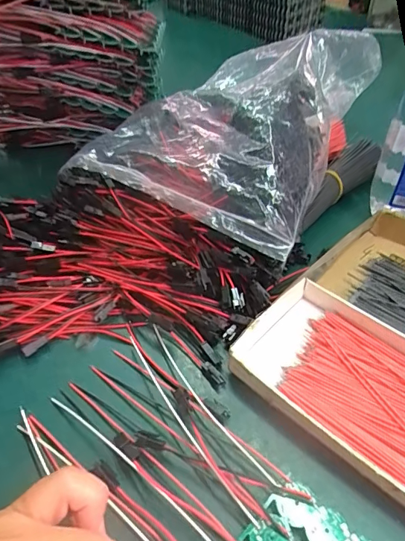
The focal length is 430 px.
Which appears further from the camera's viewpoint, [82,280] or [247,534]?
[82,280]

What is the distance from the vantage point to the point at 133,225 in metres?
0.351

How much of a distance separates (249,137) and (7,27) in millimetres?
267

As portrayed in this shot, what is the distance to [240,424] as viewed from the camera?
10.44 inches

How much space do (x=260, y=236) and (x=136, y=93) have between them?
258 mm

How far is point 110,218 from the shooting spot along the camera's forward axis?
0.353 m

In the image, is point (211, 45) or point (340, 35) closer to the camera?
point (340, 35)

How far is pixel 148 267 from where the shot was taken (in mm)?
334

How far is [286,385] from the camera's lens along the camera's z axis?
271 mm

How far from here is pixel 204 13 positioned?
0.832 meters

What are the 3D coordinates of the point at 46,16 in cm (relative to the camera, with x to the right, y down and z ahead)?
(-15.2, -24.6, 41.6)

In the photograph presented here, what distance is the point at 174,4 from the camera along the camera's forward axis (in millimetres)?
844

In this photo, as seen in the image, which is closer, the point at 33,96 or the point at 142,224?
the point at 142,224

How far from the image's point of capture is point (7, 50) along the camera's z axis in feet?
1.403

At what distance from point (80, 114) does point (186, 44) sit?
51.2 cm

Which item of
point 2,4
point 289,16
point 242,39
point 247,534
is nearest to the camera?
point 247,534

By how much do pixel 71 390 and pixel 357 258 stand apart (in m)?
0.244

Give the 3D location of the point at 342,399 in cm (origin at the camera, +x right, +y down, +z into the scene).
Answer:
(8.6, 7.9, 26.5)

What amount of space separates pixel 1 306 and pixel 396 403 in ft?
0.915

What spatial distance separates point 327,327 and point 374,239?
0.111m

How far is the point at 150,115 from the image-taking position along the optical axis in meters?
0.397

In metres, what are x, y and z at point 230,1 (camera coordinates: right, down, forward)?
(0.050, -0.479, 0.764)

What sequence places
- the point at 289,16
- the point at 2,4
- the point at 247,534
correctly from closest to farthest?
the point at 247,534, the point at 2,4, the point at 289,16
